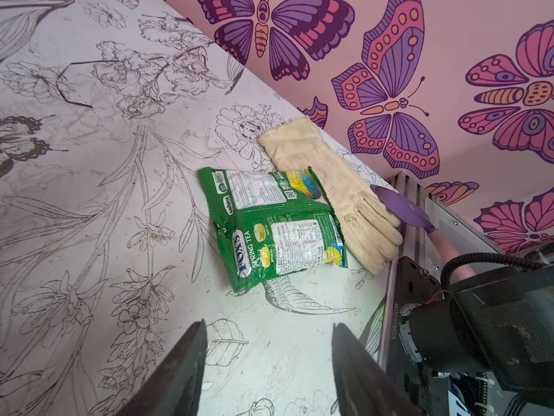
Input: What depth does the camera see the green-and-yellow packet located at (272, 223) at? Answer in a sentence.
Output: The green-and-yellow packet located at (272, 223) appears at a camera distance of 23.6 cm.
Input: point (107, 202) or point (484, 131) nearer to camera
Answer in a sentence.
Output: The nearer to the camera, of point (107, 202) and point (484, 131), is point (107, 202).
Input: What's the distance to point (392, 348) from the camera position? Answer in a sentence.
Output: In this image, the depth of point (392, 348) is roughly 26.1 cm.
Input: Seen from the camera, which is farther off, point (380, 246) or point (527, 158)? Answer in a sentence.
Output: Of point (380, 246) and point (527, 158), the camera is farther from point (527, 158).
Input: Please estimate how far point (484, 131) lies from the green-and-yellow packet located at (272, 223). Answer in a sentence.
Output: The direct distance between point (484, 131) and the green-and-yellow packet located at (272, 223) works out to 40.9 cm.
